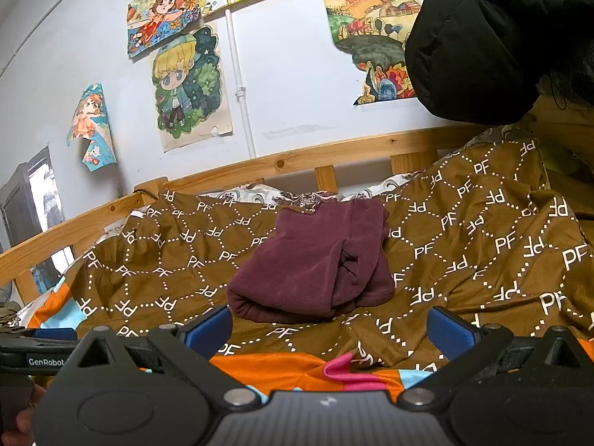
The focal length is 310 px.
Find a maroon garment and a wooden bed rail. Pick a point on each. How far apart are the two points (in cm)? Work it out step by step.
Maroon garment: pixel (325, 264), depth ≈ 39.3 cm
Wooden bed rail: pixel (412, 150), depth ≈ 69.1 cm
Gap across the image ≈ 31.2 cm
Depth gap = 69.1 - 39.3 = 29.8 cm
Total distance = √(gap across the image² + depth gap²) = √(31.2² + 29.8²) = 43.1 cm
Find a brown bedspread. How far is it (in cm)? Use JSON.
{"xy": [480, 241], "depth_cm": 38.0}
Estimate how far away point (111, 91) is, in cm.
77.8
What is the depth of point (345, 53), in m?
0.690
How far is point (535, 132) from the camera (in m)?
0.566
